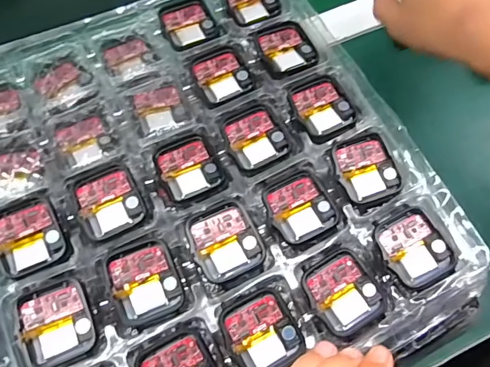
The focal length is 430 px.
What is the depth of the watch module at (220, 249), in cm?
24.8
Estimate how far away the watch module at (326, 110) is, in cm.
28.6
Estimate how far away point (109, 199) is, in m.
0.256
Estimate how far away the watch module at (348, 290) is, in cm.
24.5
